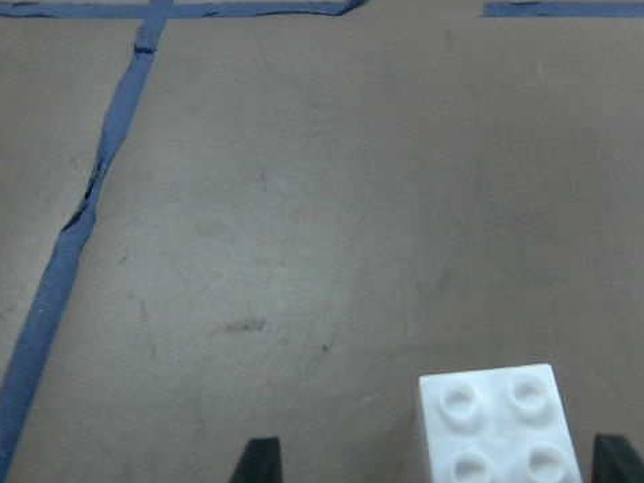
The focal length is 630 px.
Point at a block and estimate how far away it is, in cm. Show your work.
Pixel: (498, 444)
Opposite edges: (428, 456), (570, 441)
Span in pixels = sqrt((570 - 428)**2 + (456 - 441)**2) = 143 px
Physical span ~ 3.1 cm
Depth = focal length * physical span / span in pixels = 630 * 3.1 / 143 = 13.7 cm
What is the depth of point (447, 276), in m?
0.186
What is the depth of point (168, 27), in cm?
25.5
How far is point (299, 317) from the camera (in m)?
0.179
